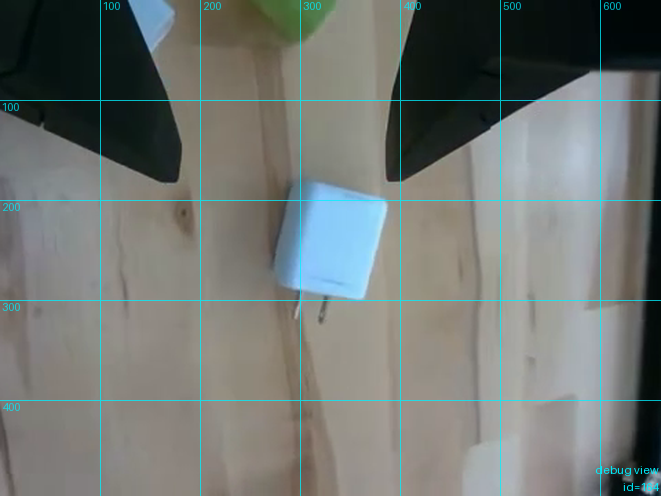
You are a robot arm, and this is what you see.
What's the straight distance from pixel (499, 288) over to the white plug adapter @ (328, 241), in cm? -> 12.0
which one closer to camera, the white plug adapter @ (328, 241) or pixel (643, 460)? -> white plug adapter @ (328, 241)
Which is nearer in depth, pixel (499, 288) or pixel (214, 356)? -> pixel (214, 356)
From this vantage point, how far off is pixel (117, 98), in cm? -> 7.9
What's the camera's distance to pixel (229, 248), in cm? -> 19.6
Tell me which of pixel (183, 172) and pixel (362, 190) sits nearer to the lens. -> pixel (183, 172)
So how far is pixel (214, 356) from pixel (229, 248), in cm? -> 5.0
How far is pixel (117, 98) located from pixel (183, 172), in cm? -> 10.8
